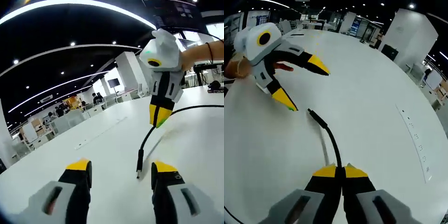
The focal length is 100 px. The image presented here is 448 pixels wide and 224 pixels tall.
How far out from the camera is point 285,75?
247 millimetres

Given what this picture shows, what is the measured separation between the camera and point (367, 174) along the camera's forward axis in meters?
0.144

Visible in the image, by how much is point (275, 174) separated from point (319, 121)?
0.396 ft

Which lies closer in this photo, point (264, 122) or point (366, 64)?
point (264, 122)

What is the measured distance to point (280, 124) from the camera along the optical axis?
160 mm

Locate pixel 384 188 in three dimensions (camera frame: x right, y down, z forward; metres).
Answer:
(0.091, 0.144, 0.129)

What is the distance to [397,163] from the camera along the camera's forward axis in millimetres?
168

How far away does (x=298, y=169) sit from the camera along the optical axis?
0.409 ft

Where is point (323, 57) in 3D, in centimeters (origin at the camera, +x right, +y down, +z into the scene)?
(-5.6, -24.1, 38.3)

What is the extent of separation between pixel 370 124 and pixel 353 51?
0.578 meters

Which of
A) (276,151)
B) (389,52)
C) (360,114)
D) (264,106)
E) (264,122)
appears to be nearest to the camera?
(276,151)

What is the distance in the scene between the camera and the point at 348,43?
2.521ft

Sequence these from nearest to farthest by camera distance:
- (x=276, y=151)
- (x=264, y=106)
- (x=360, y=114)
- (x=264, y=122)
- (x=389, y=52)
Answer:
(x=276, y=151)
(x=264, y=122)
(x=264, y=106)
(x=360, y=114)
(x=389, y=52)

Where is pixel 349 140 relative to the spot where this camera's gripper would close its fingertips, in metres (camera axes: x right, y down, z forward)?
(0.009, -0.011, 0.055)

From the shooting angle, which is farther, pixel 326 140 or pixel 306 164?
pixel 326 140

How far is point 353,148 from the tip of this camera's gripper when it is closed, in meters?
0.050

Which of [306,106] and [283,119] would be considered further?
[306,106]

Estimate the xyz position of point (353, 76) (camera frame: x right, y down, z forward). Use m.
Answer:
(0.061, -0.126, 0.331)

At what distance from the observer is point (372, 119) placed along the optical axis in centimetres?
22.8

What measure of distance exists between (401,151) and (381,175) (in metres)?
0.091

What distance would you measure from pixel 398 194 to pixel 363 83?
0.336m

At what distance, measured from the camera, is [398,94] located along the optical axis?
0.367m

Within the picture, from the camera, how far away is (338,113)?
0.210 m

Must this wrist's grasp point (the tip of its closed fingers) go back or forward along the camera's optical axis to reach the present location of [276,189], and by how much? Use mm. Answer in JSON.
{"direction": "back", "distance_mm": 30}

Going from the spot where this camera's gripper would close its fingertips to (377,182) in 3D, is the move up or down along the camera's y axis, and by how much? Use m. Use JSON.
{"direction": "down", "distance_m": 0.064}

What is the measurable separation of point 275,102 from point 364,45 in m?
1.269

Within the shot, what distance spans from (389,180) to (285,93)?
0.251 meters
